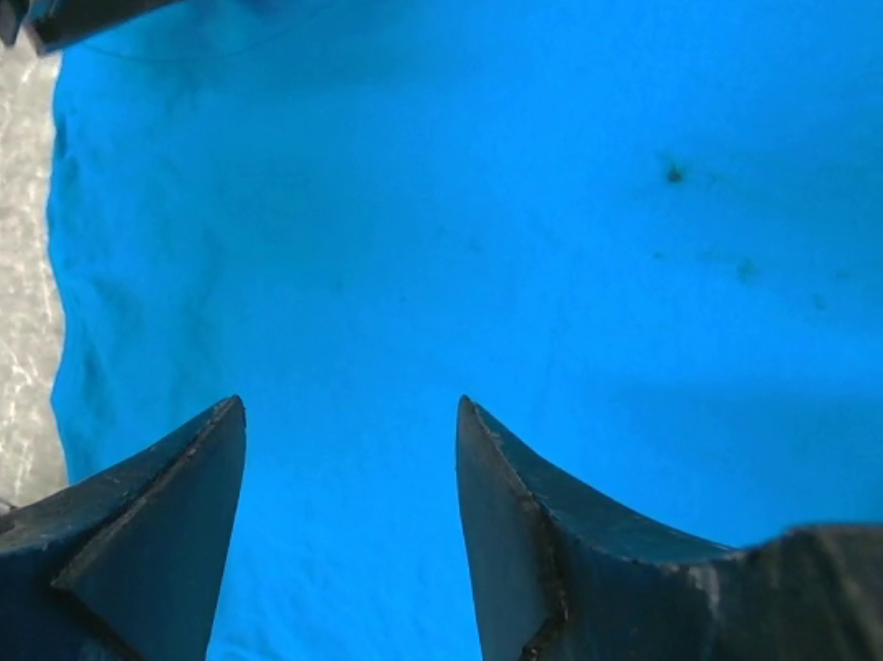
The blue cloth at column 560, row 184 is on the left or the right of the end effector? Use a full sentence.
To reach the blue cloth, the hand has to go right.

Give the along-axis distance from the fingertip plane to the blue cloth. Use a full sentence.
Depth-wise, along the approach, the blue cloth lies in front of the fingers by 145 millimetres.

